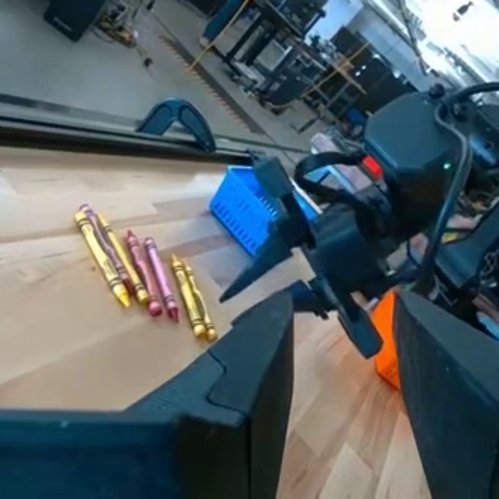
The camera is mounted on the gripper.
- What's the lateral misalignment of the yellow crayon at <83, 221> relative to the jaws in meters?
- Estimate: 0.184 metres left.
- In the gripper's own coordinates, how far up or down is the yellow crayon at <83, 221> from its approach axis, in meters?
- It's 0.066 metres down.
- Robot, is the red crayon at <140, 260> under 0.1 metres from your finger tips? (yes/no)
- no
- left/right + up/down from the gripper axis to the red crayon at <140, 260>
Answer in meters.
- Go 0.145 metres left and 0.101 metres down.
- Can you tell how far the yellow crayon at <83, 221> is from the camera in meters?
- 0.378 metres, roughly.
